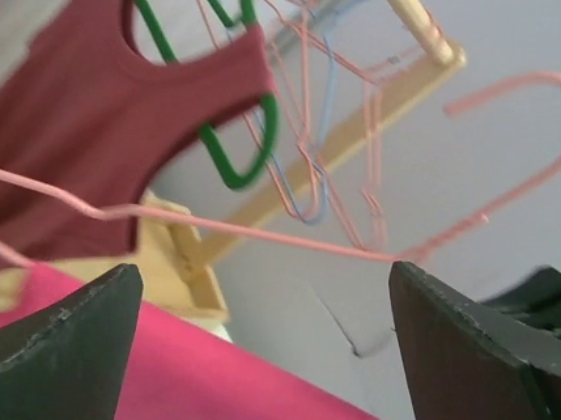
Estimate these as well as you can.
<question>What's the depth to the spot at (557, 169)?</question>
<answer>76.8 centimeters</answer>
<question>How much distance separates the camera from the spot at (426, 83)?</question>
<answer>70.4 centimeters</answer>
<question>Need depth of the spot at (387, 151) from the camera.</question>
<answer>89.4 centimeters</answer>
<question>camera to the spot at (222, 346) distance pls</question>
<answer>28.8 centimeters</answer>
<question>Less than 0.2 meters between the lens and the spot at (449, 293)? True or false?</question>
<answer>True</answer>
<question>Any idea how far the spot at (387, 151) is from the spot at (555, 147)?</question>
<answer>26.2 centimeters</answer>
